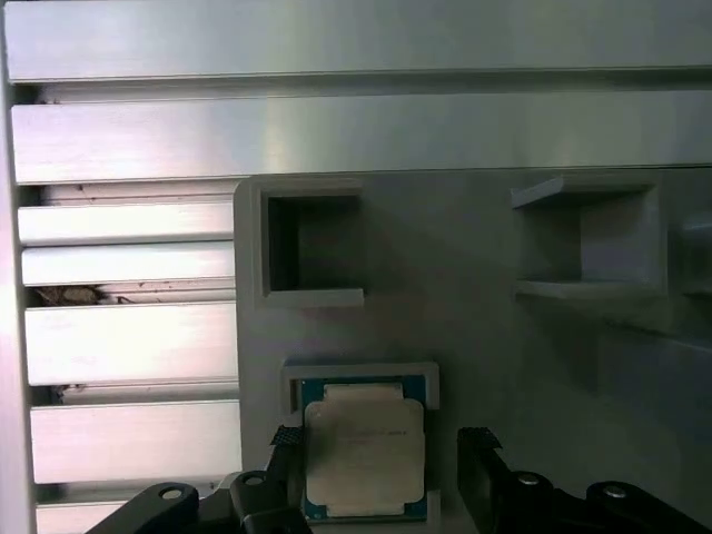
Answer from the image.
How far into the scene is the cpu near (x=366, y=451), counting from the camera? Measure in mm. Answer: 157 millimetres
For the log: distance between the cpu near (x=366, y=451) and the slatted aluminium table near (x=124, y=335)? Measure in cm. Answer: 10.5 centimetres
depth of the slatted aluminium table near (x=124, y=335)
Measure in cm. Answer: 17.4 centimetres
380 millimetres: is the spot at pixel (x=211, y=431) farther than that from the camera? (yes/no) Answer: No
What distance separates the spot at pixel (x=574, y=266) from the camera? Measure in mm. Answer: 171 millimetres
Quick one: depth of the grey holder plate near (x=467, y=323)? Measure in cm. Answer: 17.1 centimetres
